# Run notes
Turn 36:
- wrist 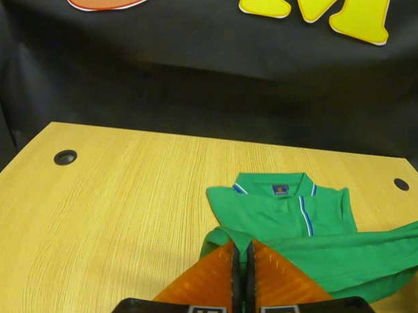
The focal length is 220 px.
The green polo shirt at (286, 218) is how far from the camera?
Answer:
About 31.4 cm.
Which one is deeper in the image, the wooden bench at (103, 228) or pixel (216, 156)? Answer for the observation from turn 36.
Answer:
I'd go with pixel (216, 156).
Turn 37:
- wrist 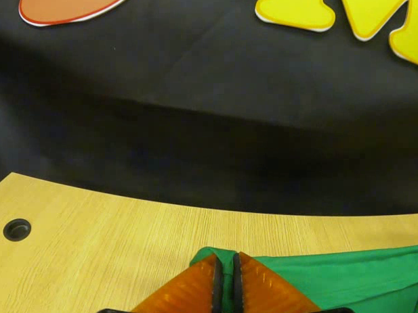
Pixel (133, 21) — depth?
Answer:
That's 21.2 cm.
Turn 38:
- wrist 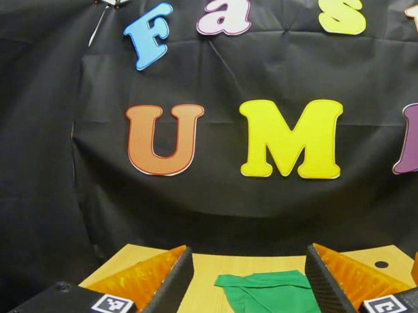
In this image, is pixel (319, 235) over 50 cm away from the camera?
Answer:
yes
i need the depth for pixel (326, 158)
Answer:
59.9 cm, roughly.
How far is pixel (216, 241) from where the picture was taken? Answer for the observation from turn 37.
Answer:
Close to 27.1 cm.
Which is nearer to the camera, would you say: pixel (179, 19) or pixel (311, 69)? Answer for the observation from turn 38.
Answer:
Pixel (311, 69) is closer.
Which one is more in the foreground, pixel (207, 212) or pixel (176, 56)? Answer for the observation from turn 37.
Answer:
Pixel (176, 56) sits closer.
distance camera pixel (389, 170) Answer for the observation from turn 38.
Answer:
53.1 cm.
